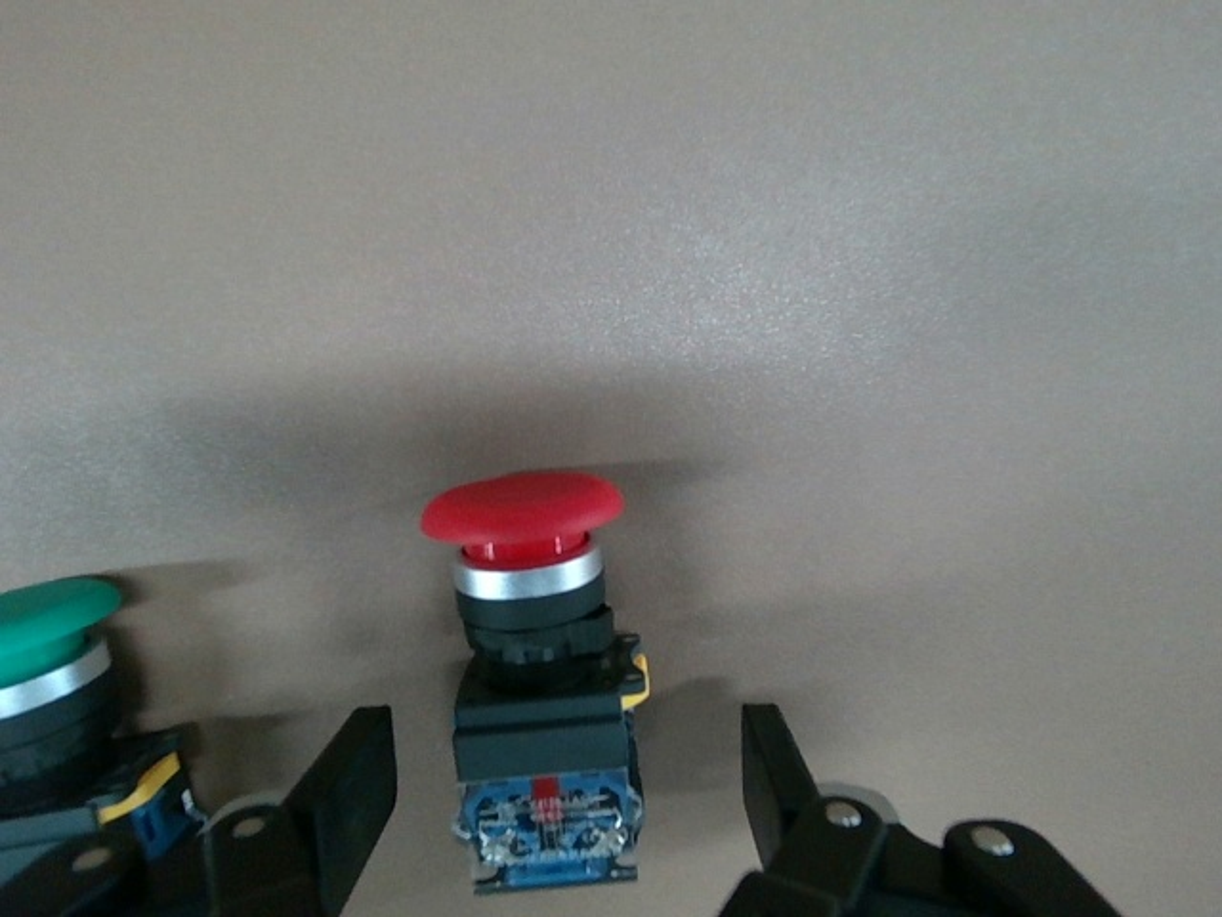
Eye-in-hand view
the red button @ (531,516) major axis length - 0.037 meters
